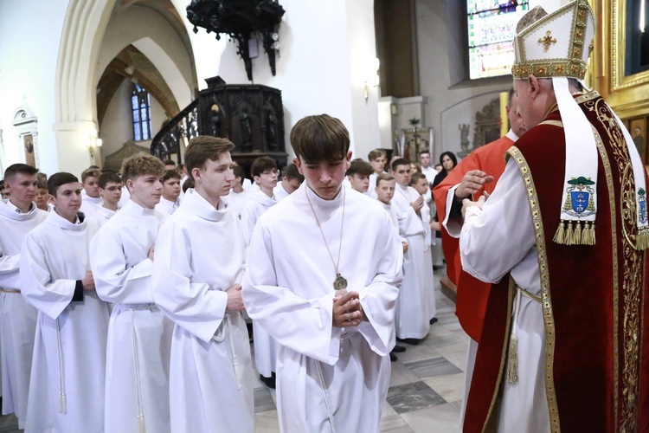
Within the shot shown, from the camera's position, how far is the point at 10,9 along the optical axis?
14438 mm

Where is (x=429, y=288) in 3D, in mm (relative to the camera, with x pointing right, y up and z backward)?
(1207, -829, -5652)

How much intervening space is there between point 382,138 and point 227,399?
10.1 m

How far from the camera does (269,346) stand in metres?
4.30

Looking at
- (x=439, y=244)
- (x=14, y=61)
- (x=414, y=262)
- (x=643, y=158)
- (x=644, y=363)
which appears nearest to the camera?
(x=644, y=363)

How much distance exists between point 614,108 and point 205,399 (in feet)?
12.1

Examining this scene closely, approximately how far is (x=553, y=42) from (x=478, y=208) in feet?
2.15

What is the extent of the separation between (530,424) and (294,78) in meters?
7.78

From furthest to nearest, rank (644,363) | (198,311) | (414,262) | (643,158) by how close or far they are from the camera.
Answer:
(414,262) → (643,158) → (198,311) → (644,363)

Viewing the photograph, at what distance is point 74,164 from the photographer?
1396cm

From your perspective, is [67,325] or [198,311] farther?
[67,325]

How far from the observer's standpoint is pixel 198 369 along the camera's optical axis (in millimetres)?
2475

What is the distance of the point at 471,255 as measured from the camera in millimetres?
1749

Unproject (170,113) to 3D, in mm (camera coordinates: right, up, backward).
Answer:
(-6632, 4465, -21266)

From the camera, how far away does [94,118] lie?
47.0 feet

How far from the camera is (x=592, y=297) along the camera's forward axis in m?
1.66

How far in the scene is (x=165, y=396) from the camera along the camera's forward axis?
9.78 feet

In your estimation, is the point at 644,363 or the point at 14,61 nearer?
the point at 644,363

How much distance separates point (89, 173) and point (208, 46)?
448cm

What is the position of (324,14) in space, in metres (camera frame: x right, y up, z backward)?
(0.01, 3.39, -8.27)

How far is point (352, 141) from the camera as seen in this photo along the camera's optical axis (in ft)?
28.0

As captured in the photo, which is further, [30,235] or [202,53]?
[202,53]

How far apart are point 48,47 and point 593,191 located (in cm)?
1546
